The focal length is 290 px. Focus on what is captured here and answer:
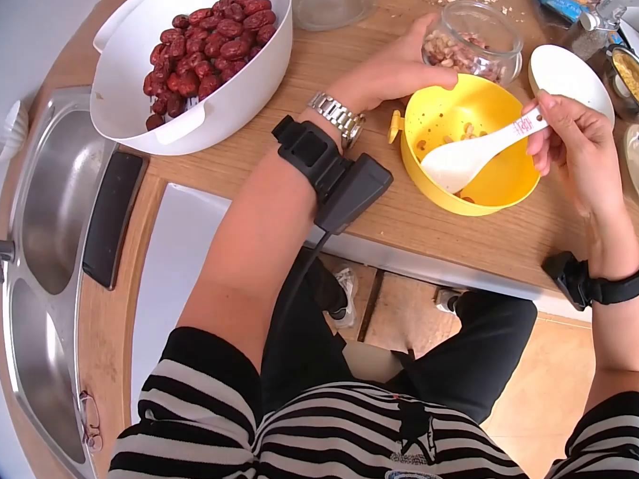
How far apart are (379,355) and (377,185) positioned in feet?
1.464

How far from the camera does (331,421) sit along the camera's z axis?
204 millimetres

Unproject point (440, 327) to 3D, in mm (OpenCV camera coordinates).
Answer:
(416, 316, 932)

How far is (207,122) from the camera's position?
0.682 feet

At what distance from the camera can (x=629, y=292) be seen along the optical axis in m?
0.134

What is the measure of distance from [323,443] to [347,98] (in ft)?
0.854

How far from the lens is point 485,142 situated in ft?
0.642

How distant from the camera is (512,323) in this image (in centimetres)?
45.1

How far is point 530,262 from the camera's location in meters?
0.232

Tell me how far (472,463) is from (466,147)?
267 mm

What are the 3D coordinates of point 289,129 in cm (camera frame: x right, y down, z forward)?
(-2.6, -8.6, 21.8)

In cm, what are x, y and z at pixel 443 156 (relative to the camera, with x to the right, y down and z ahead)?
(10.2, -7.0, 22.1)

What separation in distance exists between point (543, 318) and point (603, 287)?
111.0 cm

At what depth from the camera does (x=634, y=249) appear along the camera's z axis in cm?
12.7

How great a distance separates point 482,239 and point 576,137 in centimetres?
13.4

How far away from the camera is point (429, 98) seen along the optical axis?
0.248m

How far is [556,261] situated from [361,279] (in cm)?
78.3

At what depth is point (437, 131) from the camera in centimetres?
25.8
